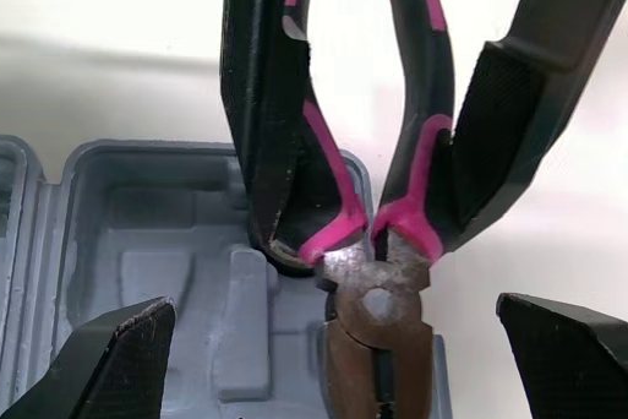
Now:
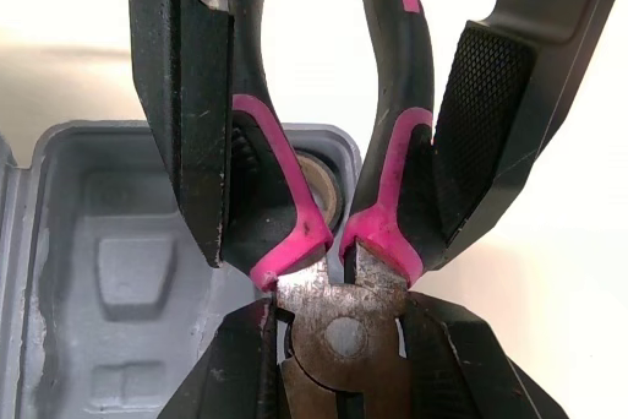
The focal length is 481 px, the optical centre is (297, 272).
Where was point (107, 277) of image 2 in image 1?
[129, 288]
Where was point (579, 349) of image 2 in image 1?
hidden
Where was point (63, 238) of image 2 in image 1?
[88, 250]
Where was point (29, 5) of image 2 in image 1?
[58, 25]
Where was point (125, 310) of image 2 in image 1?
hidden
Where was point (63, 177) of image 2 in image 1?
[89, 192]
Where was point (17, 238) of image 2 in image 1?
[47, 249]
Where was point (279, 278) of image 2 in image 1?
moved
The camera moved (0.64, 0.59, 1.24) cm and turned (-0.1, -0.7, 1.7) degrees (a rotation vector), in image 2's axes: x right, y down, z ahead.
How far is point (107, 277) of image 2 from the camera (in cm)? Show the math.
Same point in image 1: (129, 288)
Lens distortion: small
Corrected for the turn = (129, 288) rotated by (0.1, 0.7, -1.7) degrees = (136, 292)
Parallax in x = 136 - 107 = 29 px
Pixels from centre = 136 - 297 = -161 px
Depth = (focal length * move right - pixels from centre * move ahead) / parallax = (481 * 0.64 - (-161) * 1.24) / 29 = (307.84 - (-199.64)) / 29 = 507.48 / 29 = 17.5 cm
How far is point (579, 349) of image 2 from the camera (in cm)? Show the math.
Same point in image 1: hidden, so can't triangulate
Depth by eye: about 19.6 cm
